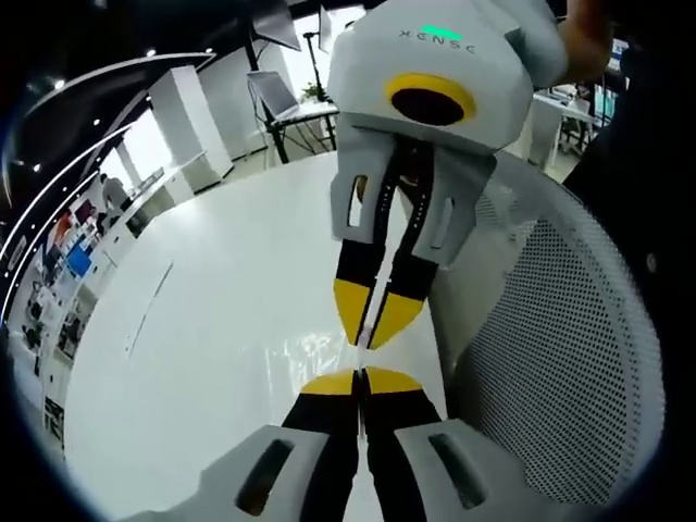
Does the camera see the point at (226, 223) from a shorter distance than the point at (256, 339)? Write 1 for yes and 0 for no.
0
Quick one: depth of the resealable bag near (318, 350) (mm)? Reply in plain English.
The resealable bag near (318, 350) is at a depth of 245 mm.
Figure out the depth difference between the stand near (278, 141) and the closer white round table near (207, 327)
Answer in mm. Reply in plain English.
Along the optical axis, the stand near (278, 141) is offset behind the white round table near (207, 327) by 579 mm.
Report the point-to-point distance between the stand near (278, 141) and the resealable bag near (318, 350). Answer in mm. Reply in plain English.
The segment joining the stand near (278, 141) and the resealable bag near (318, 350) has a length of 936 mm.
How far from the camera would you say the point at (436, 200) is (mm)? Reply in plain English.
Looking through the camera, the point at (436, 200) is about 106 mm away.
